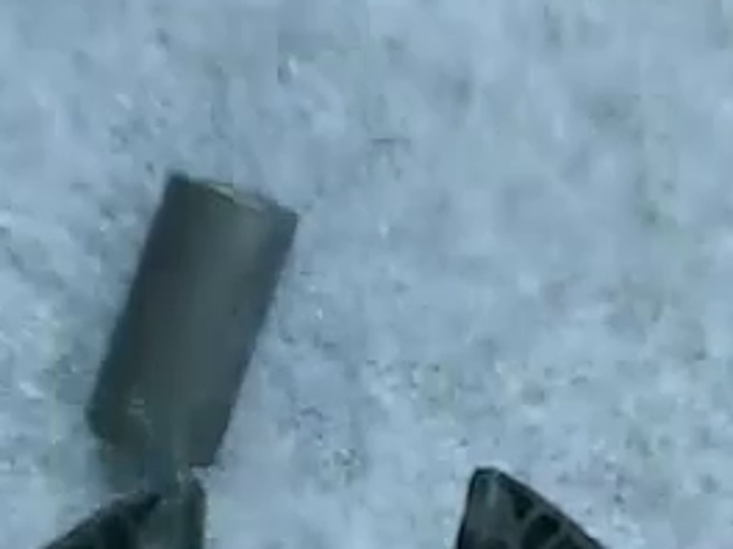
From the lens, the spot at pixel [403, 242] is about 0.163 m away.
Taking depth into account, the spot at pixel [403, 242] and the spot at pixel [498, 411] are 0.025 m apart.
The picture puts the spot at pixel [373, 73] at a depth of 0.163 m.
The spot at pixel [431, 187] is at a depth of 0.162 m.
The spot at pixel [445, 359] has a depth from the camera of 0.162 m.
